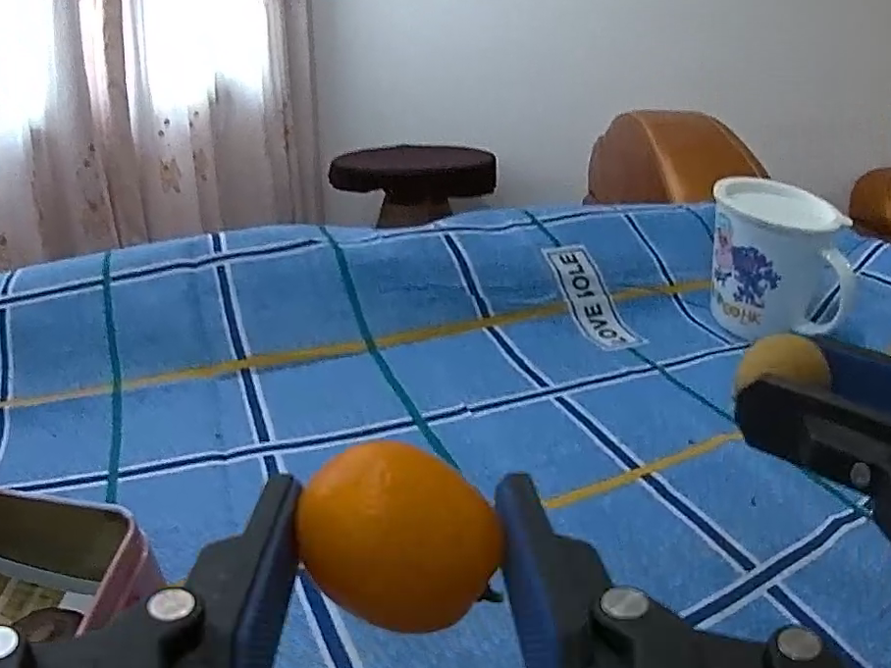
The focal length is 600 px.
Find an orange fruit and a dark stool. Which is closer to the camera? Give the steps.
Orange fruit: at (395, 534), depth ≈ 9.7 cm
Dark stool: at (417, 179), depth ≈ 198.4 cm
Compare the depths: 9.7 < 198.4
Answer: orange fruit
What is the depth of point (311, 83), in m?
2.25
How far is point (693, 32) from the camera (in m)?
2.01
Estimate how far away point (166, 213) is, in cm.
157.8
